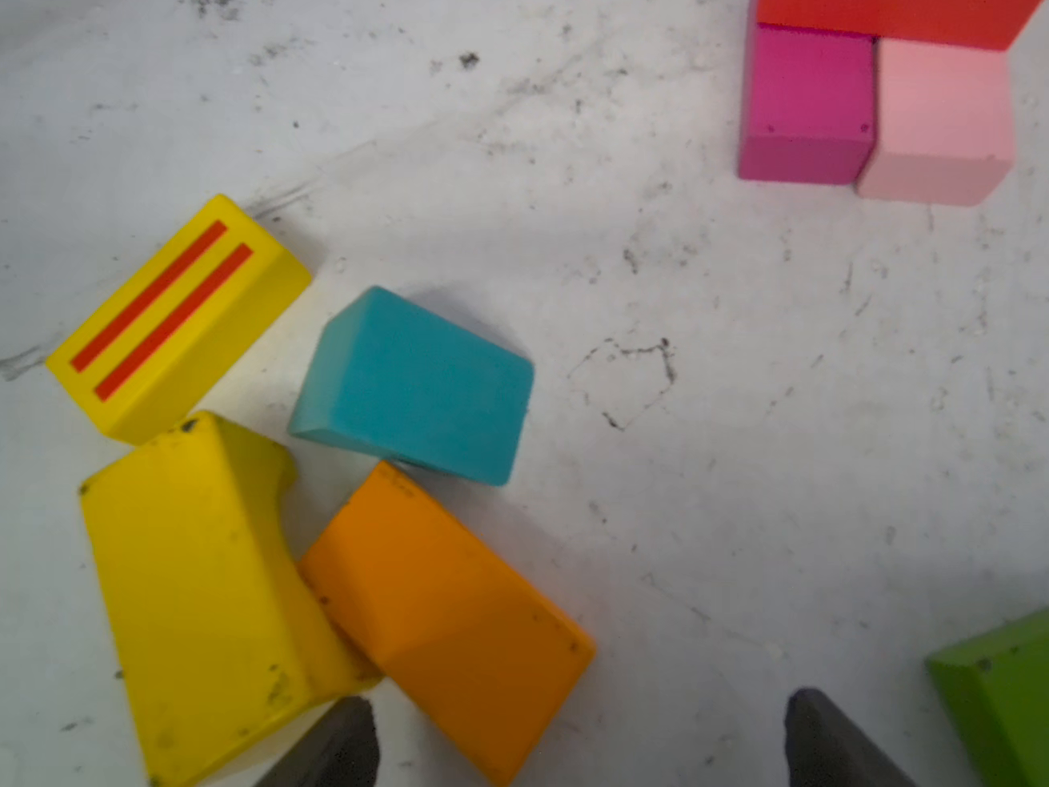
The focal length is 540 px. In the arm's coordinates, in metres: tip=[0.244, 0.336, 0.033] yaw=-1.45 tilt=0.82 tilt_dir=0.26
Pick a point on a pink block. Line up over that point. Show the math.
Pink block: pixel (938, 121)
Where the gripper would land: (581, 703)
Error right in the picture: about 0.088 m
Error up in the picture: about 0.116 m
Picture right, in the arm's axes = (cos(yaw), sin(yaw)) = (cos(-1.45), sin(-1.45)) = (0.121, -0.993)
Picture up, in the arm's axes = (-sin(yaw), cos(yaw)) = (0.993, 0.121)
Move = error right * picture right + error up * picture up = 0.088 * (0.121, -0.993) + 0.116 * (0.993, 0.121) = (0.126, -0.073) m
Goal = tip + move = (0.244, 0.336) + (0.126, -0.073) = (0.370, 0.263) m
Length of the move = sqrt(0.126^2 + (-0.073)^2) = 0.146 m
Lined up to begin with (within 0.02 m)? 0.146 >= 0.02, so no
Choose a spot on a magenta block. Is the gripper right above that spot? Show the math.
Magenta block: pixel (804, 105)
Where the gripper would land: (581, 703)
Error right in the picture: about 0.058 m
Error up in the picture: about 0.124 m
Picture right, in the arm's axes = (cos(yaw), sin(yaw)) = (cos(-1.45), sin(-1.45)) = (0.121, -0.993)
Picture up, in the arm's axes = (-sin(yaw), cos(yaw)) = (0.993, 0.121)
Move = error right * picture right + error up * picture up = 0.058 * (0.121, -0.993) + 0.124 * (0.993, 0.121) = (0.130, -0.043) m
Goal = tip + move = (0.244, 0.336) + (0.130, -0.043) = (0.374, 0.293) m
Length of the move = sqrt(0.130^2 + (-0.043)^2) = 0.137 m
Lined up (within 0.02 m)? 0.137 >= 0.02, so no
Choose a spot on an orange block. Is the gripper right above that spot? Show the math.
Orange block: pixel (448, 620)
Where the gripper would land: (581, 703)
Error right in the picture: about -0.023 m
Error up in the picture: about 0.015 m
Picture right, in the arm's axes = (cos(yaw), sin(yaw)) = (cos(-1.45), sin(-1.45)) = (0.121, -0.993)
Picture up, in the arm's axes = (-sin(yaw), cos(yaw)) = (0.993, 0.121)
Move = error right * picture right + error up * picture up = -0.023 * (0.121, -0.993) + 0.015 * (0.993, 0.121) = (0.012, 0.025) m
Goal = tip + move = (0.244, 0.336) + (0.012, 0.025) = (0.256, 0.361) m
Length of the move = sqrt(0.012^2 + 0.025^2) = 0.028 m
Lined up (within 0.02 m)? 0.028 >= 0.02, so no
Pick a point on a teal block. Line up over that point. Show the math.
Teal block: pixel (414, 387)
Where the gripper would land: (581, 703)
Error right in the picture: about -0.032 m
Error up in the picture: about 0.058 m
Picture right, in the arm's axes = (cos(yaw), sin(yaw)) = (cos(-1.45), sin(-1.45)) = (0.121, -0.993)
Picture up, in the arm's axes = (-sin(yaw), cos(yaw)) = (0.993, 0.121)
Move = error right * picture right + error up * picture up = -0.032 * (0.121, -0.993) + 0.058 * (0.993, 0.121) = (0.054, 0.039) m
Goal = tip + move = (0.244, 0.336) + (0.054, 0.039) = (0.298, 0.375) m
Length of the move = sqrt(0.054^2 + 0.039^2) = 0.067 m
Lined up to begin with (within 0.02 m)? 0.067 >= 0.02, so no
